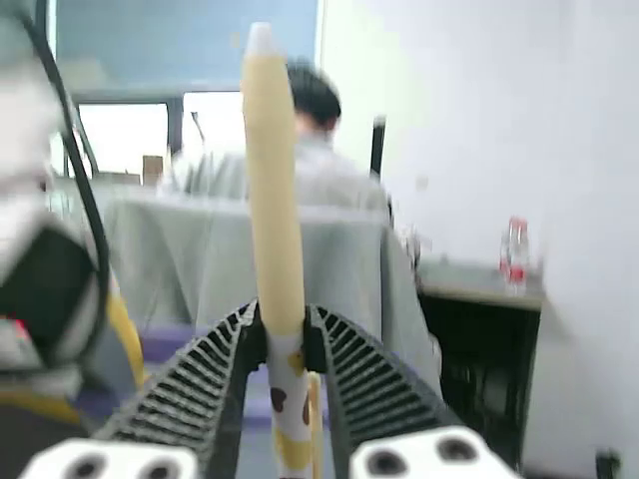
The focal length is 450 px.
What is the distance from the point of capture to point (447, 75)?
1801 mm

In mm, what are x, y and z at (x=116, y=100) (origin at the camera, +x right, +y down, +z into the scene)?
(-1006, -683, 2323)

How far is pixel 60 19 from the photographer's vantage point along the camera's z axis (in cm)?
243.3

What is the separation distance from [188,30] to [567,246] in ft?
6.117

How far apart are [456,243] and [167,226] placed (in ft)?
4.570

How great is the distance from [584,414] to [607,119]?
100.4cm

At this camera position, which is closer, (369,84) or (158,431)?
(158,431)

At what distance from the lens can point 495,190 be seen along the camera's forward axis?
1758 mm

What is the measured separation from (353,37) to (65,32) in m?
1.591

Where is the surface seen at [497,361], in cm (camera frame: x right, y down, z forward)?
(64.5, 44.7, 159.6)

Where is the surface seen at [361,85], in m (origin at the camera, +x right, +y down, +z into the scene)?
(0.206, -0.635, 1.935)

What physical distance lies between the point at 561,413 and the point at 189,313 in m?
1.478

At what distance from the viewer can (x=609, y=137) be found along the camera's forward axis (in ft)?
4.896

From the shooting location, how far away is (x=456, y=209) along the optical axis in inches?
71.62

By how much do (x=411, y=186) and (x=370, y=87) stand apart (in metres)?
0.454

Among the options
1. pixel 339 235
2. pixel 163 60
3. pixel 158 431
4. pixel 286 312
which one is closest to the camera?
pixel 158 431

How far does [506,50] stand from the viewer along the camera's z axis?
1.716 m

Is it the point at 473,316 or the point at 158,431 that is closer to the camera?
the point at 158,431

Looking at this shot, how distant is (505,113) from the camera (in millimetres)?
1729

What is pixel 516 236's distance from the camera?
1715 millimetres

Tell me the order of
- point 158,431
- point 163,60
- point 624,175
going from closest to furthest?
point 158,431 → point 624,175 → point 163,60

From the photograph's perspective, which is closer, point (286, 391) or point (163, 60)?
point (286, 391)

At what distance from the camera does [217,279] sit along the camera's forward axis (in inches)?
25.60
